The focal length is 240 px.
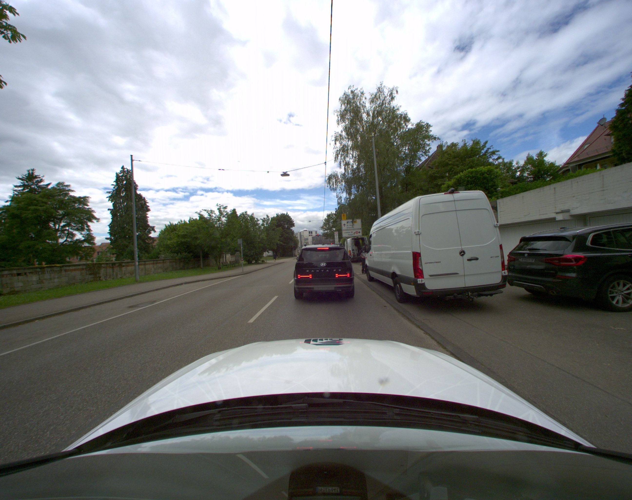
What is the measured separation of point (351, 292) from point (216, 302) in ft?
14.2

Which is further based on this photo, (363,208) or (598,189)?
(363,208)

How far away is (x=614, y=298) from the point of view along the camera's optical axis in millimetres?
4501

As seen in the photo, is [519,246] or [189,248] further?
[189,248]

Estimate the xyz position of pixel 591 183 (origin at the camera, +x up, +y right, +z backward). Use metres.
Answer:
(2.19, 9.22, -8.05)

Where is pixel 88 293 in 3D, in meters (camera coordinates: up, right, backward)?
(-2.16, -11.41, -11.65)

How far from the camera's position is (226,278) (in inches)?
672

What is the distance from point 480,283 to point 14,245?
187 ft

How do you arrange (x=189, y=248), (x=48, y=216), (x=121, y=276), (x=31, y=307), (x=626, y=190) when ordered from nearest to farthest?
(x=626, y=190), (x=31, y=307), (x=121, y=276), (x=189, y=248), (x=48, y=216)

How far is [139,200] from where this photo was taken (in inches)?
1883

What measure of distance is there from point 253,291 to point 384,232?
545 cm

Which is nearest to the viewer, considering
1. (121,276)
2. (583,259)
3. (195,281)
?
(583,259)

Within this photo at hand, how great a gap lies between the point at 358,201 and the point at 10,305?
68.1 ft

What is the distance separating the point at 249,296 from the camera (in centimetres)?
823

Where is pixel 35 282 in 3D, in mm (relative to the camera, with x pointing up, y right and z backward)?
(-1737, -15004, -12468)

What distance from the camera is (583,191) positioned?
832cm

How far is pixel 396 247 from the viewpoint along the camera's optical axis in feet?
20.5

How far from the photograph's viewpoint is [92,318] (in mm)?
7004

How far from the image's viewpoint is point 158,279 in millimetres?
16339

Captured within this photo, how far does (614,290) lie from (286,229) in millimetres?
57840

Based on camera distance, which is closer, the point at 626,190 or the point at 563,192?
the point at 626,190

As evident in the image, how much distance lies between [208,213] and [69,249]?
34.5 meters

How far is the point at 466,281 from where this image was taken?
503 centimetres
